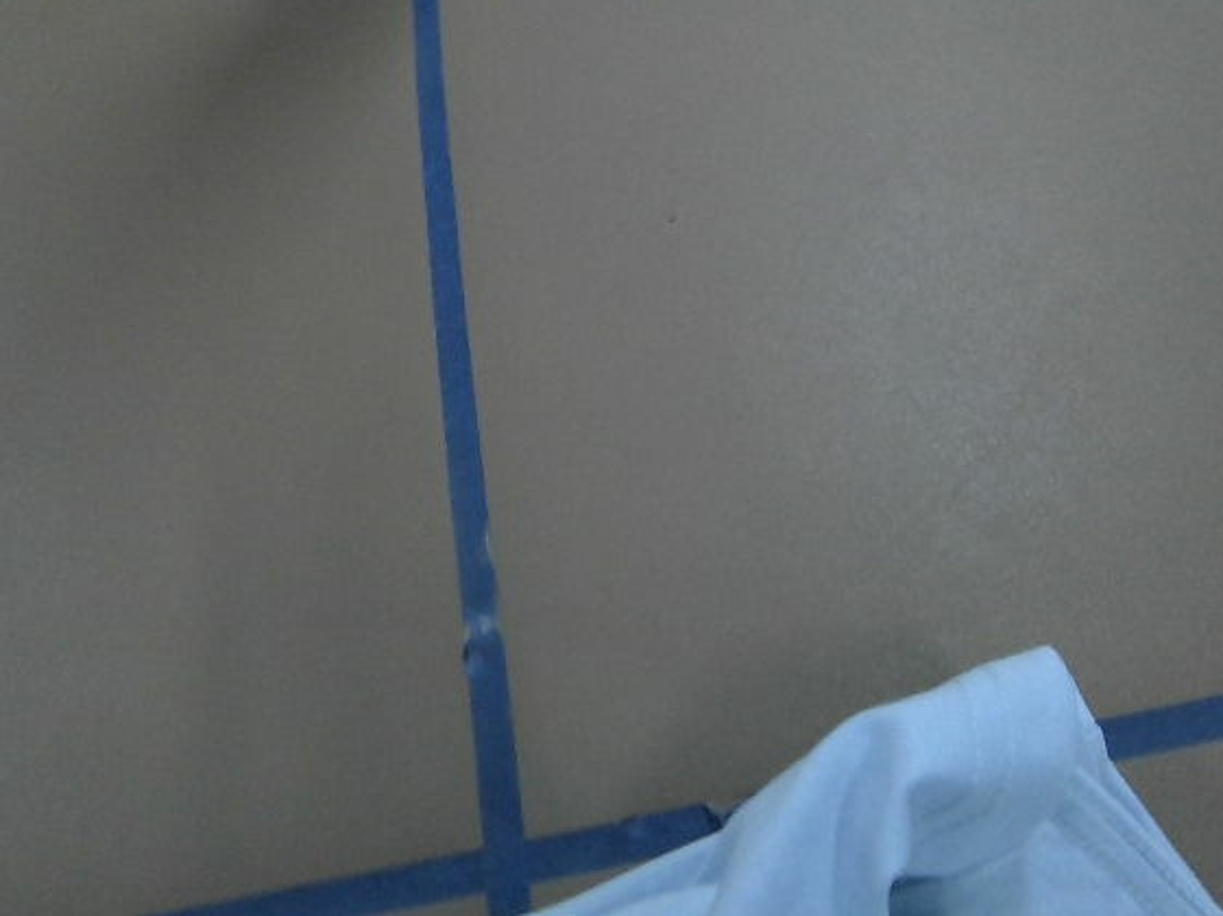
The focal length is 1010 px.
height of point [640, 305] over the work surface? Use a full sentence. Measured up from the work surface, point [640, 305] is at 0 millimeters.
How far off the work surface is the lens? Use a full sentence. The lens's height over the work surface is 240 millimeters.
